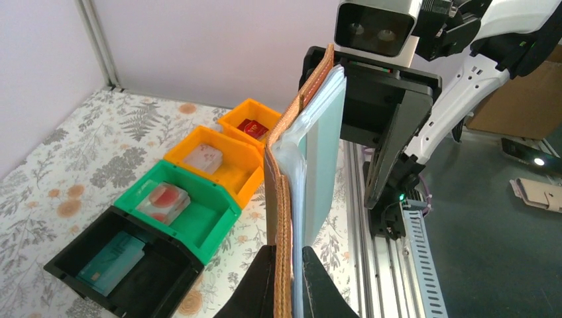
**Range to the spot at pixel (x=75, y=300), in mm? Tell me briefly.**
The range from the camera to the spot at pixel (x=75, y=300) is 440 millimetres.

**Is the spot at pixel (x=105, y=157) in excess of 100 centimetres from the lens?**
No

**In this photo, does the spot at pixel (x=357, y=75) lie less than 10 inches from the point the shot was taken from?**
Yes

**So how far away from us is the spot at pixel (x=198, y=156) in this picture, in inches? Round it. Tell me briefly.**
From where the picture was taken, the spot at pixel (x=198, y=156) is about 24 inches away.

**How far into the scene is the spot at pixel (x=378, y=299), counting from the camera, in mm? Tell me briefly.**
Along the camera's viewing axis, the spot at pixel (x=378, y=299) is 490 millimetres out.

